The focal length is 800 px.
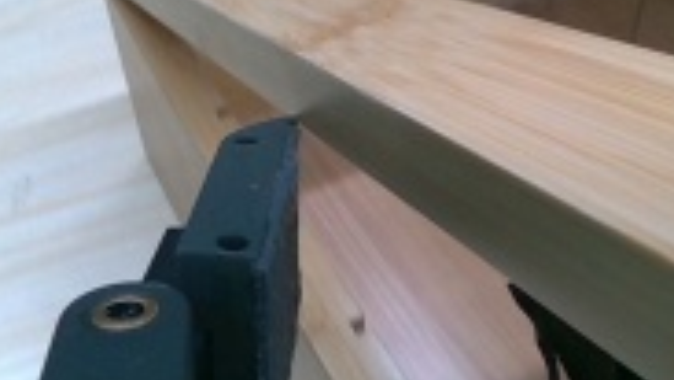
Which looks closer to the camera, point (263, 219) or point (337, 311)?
point (263, 219)

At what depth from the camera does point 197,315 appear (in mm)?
79

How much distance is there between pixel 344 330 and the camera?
14.3 cm

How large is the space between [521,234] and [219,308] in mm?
30

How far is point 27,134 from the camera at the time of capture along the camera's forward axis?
1.008 feet

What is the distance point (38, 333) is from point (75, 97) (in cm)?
11.5

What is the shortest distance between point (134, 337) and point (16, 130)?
10.46 inches

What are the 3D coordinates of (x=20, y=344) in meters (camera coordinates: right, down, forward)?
(-0.094, 0.046, 0.240)

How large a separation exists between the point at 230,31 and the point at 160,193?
0.447ft

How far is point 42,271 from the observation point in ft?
0.852

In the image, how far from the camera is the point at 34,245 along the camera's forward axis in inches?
10.53

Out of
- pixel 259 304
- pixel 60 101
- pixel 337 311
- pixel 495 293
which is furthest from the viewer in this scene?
pixel 60 101

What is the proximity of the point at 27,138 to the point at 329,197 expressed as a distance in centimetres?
12.3

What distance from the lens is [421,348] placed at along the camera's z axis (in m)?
0.230

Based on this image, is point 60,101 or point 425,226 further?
point 60,101

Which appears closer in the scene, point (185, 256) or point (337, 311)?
point (185, 256)

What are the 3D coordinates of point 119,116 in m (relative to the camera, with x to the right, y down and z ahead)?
(-0.085, -0.029, 0.313)

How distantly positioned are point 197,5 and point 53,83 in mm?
183

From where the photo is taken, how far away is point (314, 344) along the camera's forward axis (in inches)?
5.65

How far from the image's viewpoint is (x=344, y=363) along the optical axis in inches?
5.60

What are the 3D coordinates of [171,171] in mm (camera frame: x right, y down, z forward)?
(-51, -6, 248)

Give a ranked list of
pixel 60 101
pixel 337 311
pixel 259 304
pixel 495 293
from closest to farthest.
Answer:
pixel 259 304, pixel 337 311, pixel 495 293, pixel 60 101

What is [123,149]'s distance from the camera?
0.299 meters
